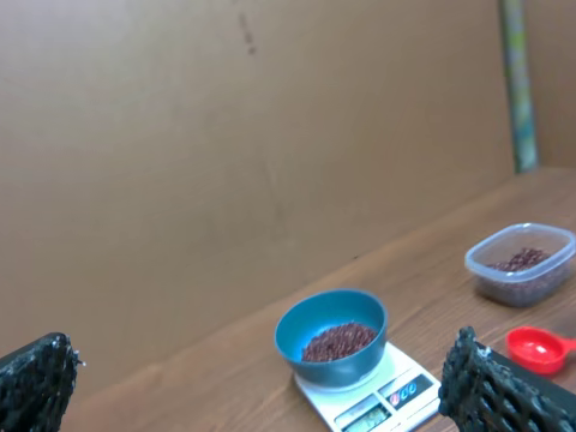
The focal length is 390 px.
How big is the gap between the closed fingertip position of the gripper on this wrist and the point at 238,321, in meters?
0.79

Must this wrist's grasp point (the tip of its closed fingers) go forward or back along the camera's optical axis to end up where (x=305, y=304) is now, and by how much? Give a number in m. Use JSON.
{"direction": "forward", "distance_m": 0.555}

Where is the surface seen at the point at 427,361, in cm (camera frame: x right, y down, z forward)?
(20.9, 21.9, 59.5)

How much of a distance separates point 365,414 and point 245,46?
2.201 feet

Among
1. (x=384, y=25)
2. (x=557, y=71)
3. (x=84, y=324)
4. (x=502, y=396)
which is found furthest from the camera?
(x=557, y=71)

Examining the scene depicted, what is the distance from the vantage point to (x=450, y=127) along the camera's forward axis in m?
0.99

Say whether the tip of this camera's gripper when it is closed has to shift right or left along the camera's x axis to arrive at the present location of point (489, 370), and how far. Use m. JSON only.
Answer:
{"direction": "right", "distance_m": 0.049}

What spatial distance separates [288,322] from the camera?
2.050 ft

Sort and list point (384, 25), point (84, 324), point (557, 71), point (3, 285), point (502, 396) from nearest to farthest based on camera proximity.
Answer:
1. point (502, 396)
2. point (3, 285)
3. point (84, 324)
4. point (384, 25)
5. point (557, 71)

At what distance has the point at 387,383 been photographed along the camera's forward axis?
1.807ft

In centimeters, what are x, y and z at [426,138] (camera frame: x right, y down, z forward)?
(33.6, -18.9, 97.0)

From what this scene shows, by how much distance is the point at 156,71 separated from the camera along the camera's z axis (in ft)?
2.32

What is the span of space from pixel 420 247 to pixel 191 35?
0.66 m

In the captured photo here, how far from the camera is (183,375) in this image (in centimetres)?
73.9

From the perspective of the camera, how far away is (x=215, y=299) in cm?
83.5

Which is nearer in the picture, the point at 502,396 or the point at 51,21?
the point at 502,396

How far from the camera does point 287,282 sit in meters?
0.90

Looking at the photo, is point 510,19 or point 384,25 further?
point 510,19

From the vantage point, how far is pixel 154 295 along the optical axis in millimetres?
781

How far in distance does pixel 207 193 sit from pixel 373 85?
1.463ft

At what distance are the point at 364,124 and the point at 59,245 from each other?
682 millimetres

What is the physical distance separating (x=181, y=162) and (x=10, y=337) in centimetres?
45.9

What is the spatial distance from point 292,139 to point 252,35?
22.1 centimetres

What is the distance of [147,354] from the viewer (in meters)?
0.80

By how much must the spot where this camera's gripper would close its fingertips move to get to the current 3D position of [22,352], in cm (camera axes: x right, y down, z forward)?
(-4.9, -0.5, -1.8)

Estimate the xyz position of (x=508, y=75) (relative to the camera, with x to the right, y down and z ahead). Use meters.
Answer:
(0.564, -0.362, 1.030)

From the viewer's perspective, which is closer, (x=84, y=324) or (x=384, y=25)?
(x=84, y=324)
